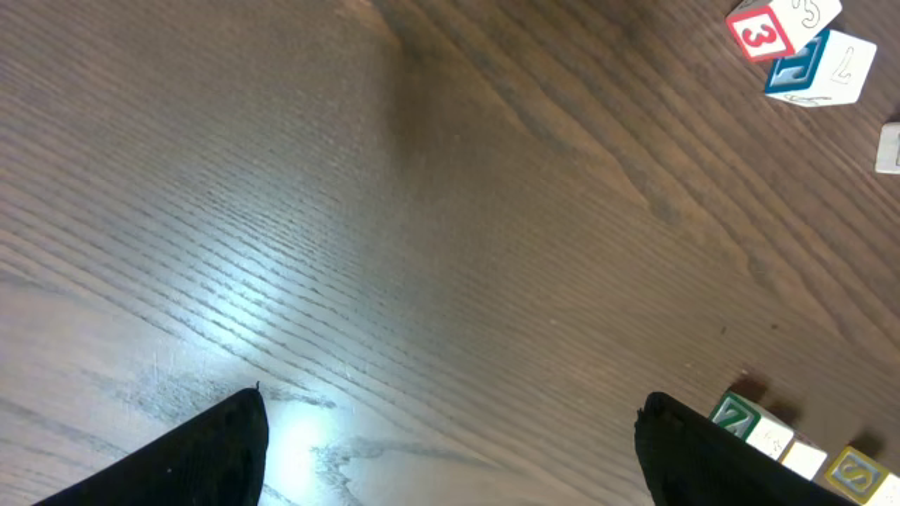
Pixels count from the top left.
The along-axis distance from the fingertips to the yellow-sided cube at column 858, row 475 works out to 6.0 inches.
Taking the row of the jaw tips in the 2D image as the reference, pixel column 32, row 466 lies below it.
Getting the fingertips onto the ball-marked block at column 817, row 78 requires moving 7.4 inches right, 2.0 inches up and 7.0 inches forward.
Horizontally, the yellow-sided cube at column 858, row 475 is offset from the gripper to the right.
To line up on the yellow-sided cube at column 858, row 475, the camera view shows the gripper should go down.
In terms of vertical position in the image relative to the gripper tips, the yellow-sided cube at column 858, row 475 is further down.
